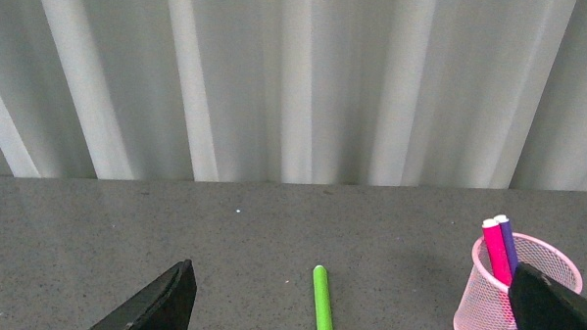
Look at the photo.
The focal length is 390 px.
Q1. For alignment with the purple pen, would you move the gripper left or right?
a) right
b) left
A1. a

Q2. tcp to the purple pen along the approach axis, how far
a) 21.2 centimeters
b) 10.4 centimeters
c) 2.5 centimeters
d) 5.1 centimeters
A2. a

